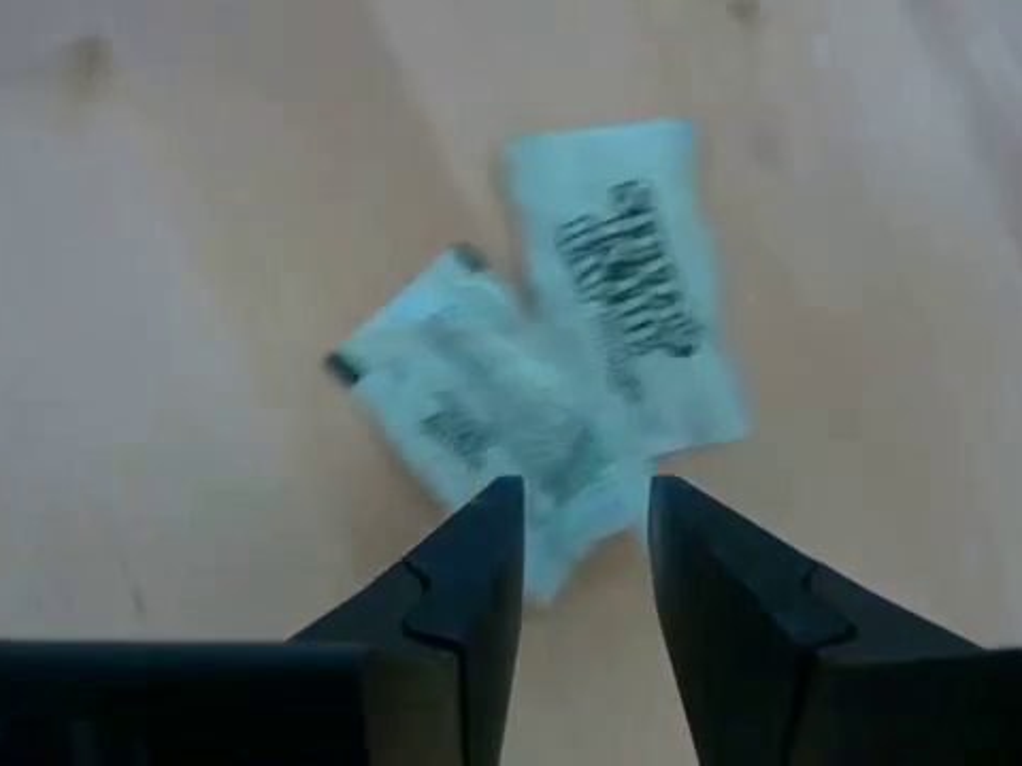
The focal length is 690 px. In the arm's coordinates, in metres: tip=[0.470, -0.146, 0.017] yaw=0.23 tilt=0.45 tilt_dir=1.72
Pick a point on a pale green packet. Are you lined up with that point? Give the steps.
Pale green packet: at (486, 415)
Spot straight below the gripper: (583, 505)
Gap right in the image ≈ -0.017 m
Gap up in the image ≈ 0.016 m
Image right, in the arm's axes = (cos(yaw), sin(yaw)) = (cos(0.23), sin(0.23)) = (0.974, 0.228)
Image up, in the arm's axes = (-sin(yaw), cos(yaw)) = (-0.228, 0.974)
Move = gap right × image right + gap up × image up = -0.017 × (0.974, 0.228) + 0.016 × (-0.228, 0.974) = (-0.020, 0.012) m
Target = tip + move = (0.470, -0.146) + (-0.020, 0.012) = (0.450, -0.134) m
Distance to move = √((-0.020)² + 0.012²) = 0.023 m
Lined up (within 0.02 m)? 0.023 ≥ 0.02, so no
